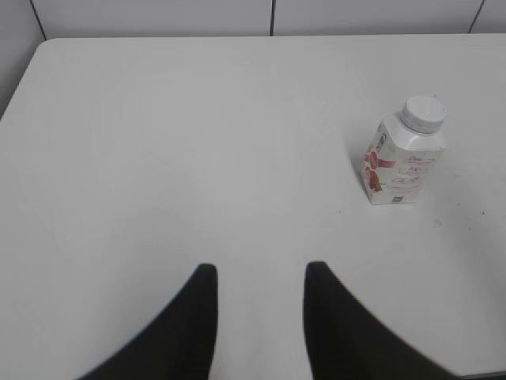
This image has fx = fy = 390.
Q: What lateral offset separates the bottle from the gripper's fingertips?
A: 14.3 centimetres right
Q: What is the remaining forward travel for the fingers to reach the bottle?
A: 26.7 centimetres
